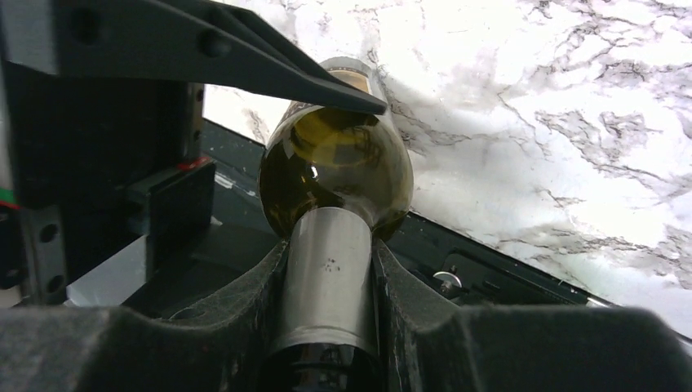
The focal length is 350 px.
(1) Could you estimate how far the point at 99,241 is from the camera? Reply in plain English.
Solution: Looking through the camera, the point at 99,241 is about 131 millimeters away.
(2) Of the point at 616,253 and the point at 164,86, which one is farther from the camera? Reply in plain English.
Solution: In this photo, of the point at 164,86 and the point at 616,253, the more distant one is the point at 616,253.
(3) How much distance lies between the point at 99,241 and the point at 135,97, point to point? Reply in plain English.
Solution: Measured point to point, the point at 99,241 and the point at 135,97 are 55 millimeters apart.
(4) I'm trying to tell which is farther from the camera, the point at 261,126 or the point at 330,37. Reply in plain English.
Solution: Out of the point at 261,126 and the point at 330,37, the one further from the camera is the point at 261,126.
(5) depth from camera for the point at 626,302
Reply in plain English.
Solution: The z-distance from the camera to the point at 626,302 is 263 millimeters.
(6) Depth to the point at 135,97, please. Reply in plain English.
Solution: In this image, the depth of the point at 135,97 is roughly 123 millimeters.
